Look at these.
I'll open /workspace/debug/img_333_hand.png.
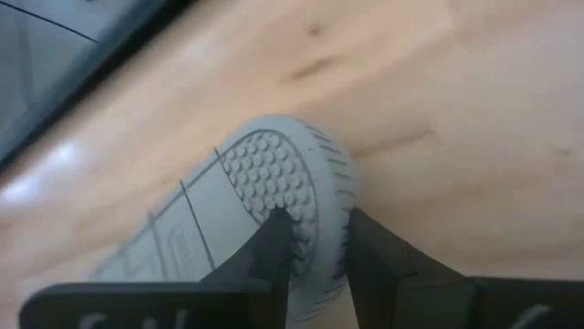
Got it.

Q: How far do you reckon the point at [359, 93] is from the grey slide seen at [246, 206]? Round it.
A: 7cm
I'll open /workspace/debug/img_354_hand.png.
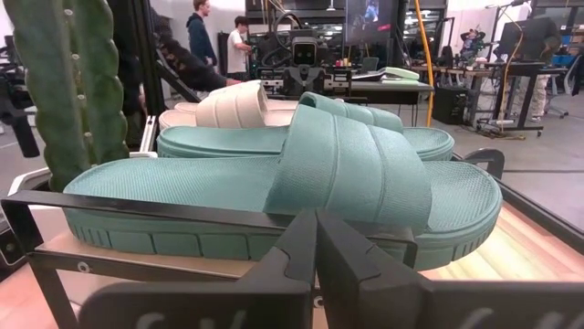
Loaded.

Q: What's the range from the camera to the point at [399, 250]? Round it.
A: 13cm
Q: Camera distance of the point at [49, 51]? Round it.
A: 23cm
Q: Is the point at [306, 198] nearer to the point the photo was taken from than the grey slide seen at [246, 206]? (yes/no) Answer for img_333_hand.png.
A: yes
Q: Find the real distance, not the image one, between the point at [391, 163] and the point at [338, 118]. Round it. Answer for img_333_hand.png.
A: 3cm
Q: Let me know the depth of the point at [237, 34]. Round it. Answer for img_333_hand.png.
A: 18cm
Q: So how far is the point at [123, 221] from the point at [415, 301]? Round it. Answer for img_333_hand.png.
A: 23cm
